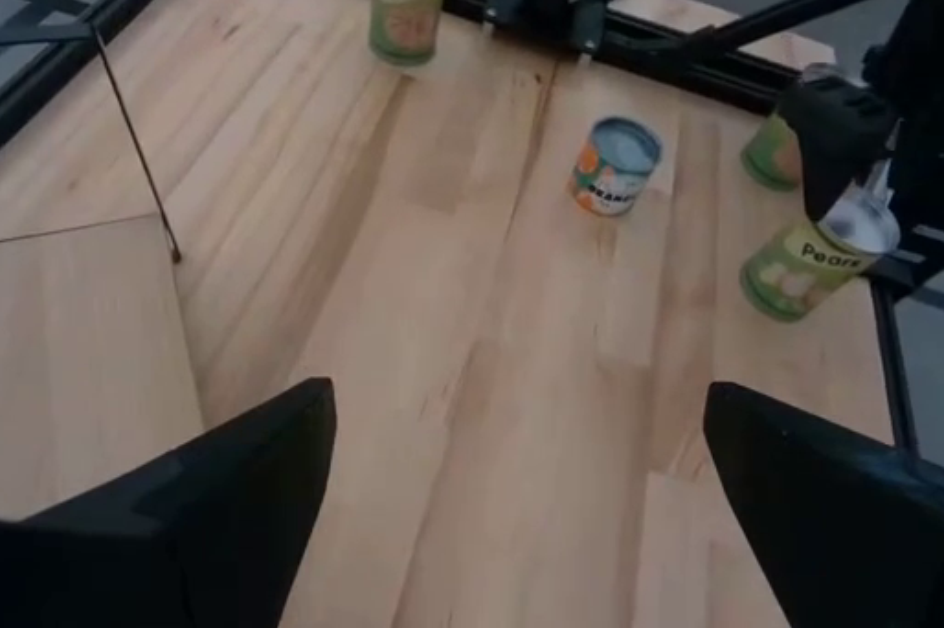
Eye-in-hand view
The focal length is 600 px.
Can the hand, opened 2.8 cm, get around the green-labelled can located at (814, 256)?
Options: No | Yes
No
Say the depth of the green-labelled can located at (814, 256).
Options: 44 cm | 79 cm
44 cm
